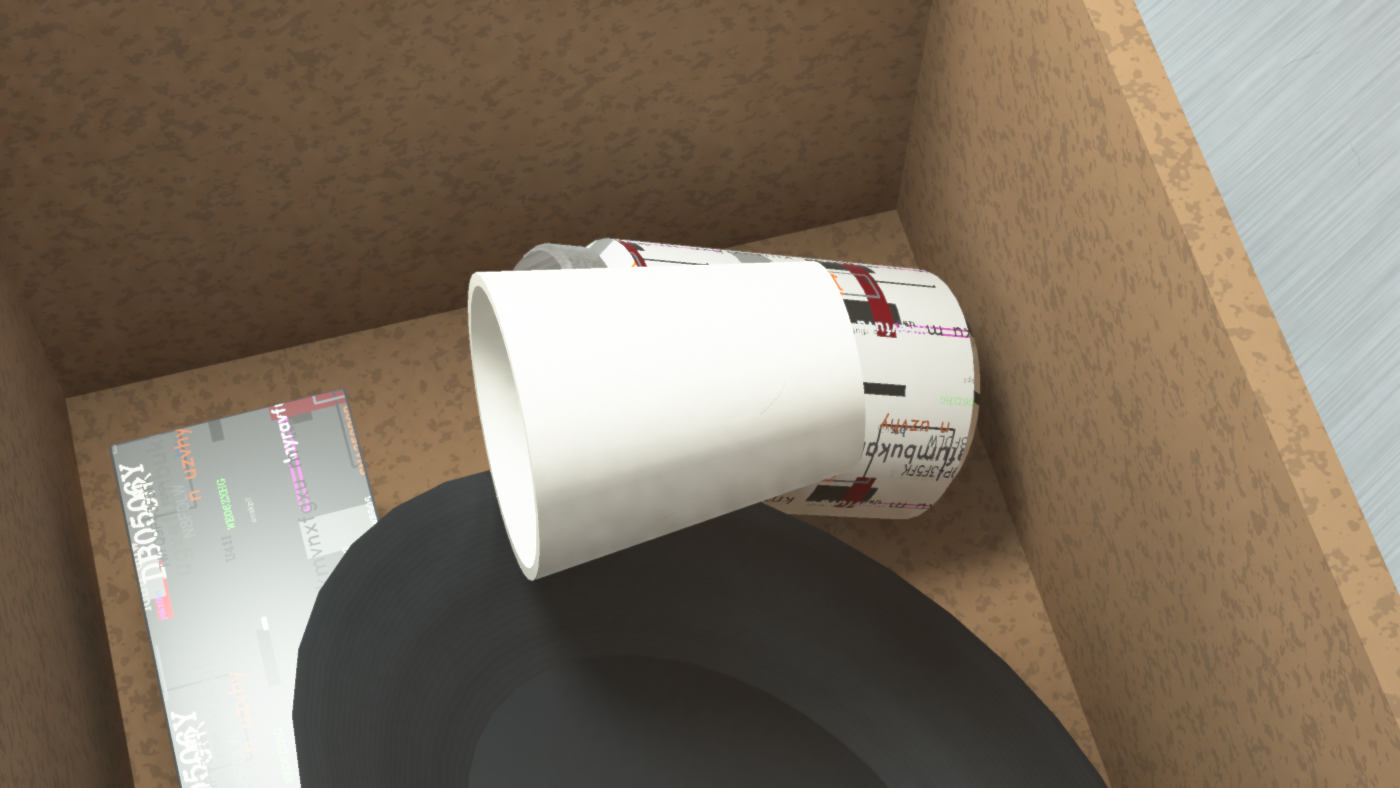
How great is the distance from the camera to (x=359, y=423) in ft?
2.531

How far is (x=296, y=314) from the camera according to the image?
768mm

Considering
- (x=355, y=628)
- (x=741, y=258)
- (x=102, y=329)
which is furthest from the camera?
(x=102, y=329)

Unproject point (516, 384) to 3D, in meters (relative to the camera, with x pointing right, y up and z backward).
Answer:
(-0.041, 0.002, -0.540)

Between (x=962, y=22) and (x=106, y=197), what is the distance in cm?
24.6

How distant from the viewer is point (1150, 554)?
2.078 feet

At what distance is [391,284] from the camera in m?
0.768

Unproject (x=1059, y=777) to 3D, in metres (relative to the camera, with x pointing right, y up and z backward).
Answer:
(0.093, -0.099, -0.629)

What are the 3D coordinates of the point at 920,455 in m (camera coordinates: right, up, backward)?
(0.064, -0.018, -0.705)

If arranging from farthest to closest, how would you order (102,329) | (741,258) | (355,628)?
(102,329)
(741,258)
(355,628)

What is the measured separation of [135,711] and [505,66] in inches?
8.71

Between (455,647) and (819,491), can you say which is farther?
(819,491)

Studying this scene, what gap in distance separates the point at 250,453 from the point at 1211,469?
0.877 ft

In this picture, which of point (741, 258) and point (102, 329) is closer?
point (741, 258)

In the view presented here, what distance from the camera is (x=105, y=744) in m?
0.669

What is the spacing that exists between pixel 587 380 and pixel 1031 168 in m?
0.170

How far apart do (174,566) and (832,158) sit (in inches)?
9.73

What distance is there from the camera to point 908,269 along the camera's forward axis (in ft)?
2.399

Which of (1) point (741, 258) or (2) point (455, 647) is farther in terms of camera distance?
(1) point (741, 258)

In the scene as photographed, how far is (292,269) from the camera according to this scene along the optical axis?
29.31 inches

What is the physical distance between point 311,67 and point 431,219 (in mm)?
92

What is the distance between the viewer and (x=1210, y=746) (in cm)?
62.2

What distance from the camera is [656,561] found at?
629 mm
